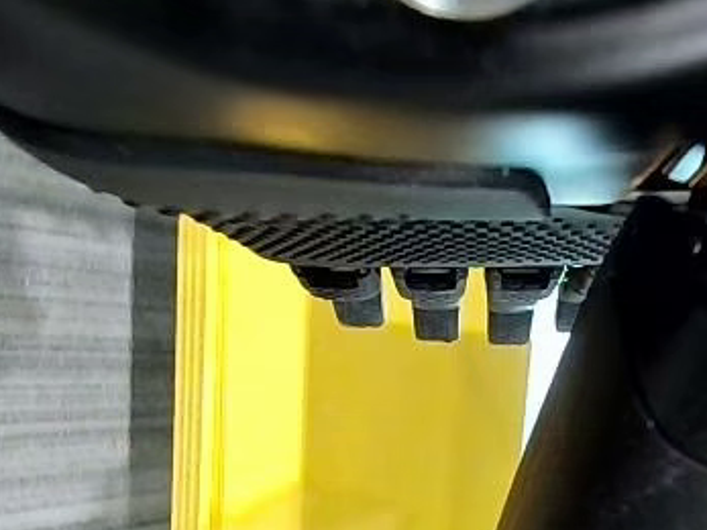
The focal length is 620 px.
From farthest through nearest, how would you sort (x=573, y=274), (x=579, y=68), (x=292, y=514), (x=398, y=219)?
(x=292, y=514)
(x=573, y=274)
(x=398, y=219)
(x=579, y=68)

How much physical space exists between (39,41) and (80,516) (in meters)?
0.686

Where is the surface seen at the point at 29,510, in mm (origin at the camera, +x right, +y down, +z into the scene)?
(-298, 232, 613)

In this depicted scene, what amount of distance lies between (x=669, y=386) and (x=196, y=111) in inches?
1.96

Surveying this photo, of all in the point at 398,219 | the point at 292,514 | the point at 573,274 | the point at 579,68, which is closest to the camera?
the point at 579,68

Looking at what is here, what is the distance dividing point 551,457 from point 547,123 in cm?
3.7

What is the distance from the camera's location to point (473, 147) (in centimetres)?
5.7

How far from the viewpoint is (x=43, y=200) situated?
24.52 inches

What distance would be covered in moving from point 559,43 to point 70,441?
2.230ft

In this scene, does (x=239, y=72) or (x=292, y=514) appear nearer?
(x=239, y=72)

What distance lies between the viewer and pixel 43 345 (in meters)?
0.623

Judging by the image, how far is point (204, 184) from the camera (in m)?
0.070

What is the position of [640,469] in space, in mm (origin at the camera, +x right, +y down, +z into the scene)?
(29, 21, 56)

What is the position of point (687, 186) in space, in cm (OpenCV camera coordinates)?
(3.5, -0.9, 6.0)

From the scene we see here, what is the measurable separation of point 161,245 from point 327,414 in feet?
0.877

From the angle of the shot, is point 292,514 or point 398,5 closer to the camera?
point 398,5

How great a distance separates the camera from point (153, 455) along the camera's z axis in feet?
2.247

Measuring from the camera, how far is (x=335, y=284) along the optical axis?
0.170 meters

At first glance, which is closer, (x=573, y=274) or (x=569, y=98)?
(x=569, y=98)

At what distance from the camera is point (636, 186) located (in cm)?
6.2

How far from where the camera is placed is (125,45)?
0.055 m

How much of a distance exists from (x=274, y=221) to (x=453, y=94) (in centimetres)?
4.4

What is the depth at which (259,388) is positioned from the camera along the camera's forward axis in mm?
498
